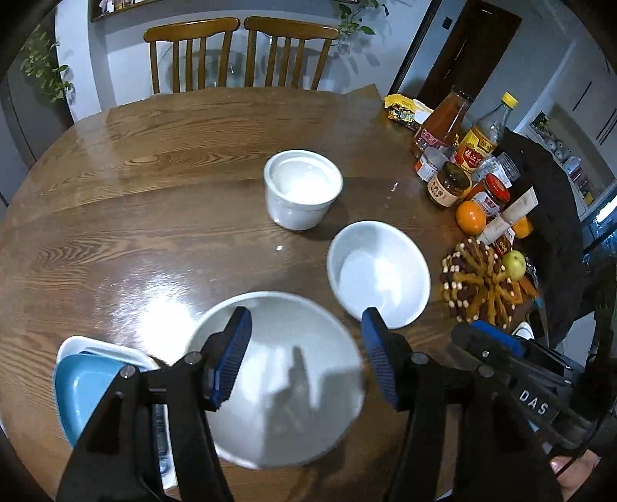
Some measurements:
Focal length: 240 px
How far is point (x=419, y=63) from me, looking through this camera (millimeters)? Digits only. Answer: 2136
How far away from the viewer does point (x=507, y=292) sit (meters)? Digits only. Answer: 0.283
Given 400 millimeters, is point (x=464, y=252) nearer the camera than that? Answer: Yes.
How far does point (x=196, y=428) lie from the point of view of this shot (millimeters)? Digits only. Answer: 46
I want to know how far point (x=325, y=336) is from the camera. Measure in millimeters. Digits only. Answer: 182
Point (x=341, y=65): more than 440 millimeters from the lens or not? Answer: Yes.
